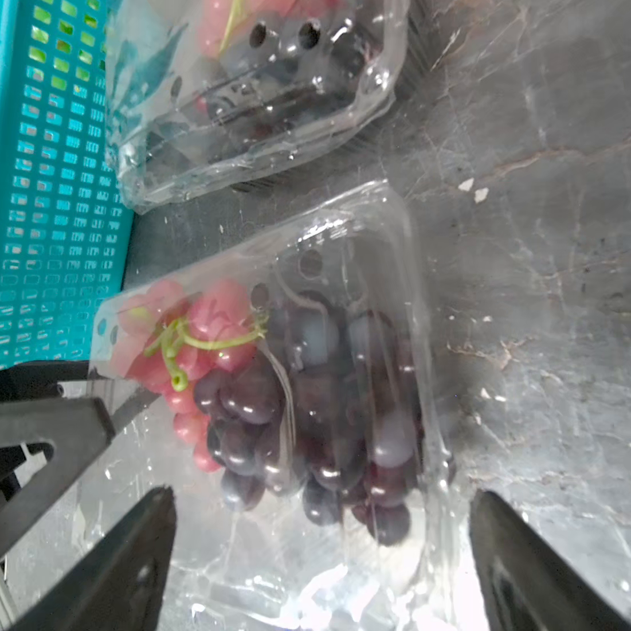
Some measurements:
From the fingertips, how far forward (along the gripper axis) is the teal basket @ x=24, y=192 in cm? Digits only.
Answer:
18.6
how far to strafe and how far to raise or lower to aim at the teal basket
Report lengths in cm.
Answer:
left by 19.8, up by 2.8
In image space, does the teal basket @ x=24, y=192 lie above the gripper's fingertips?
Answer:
yes
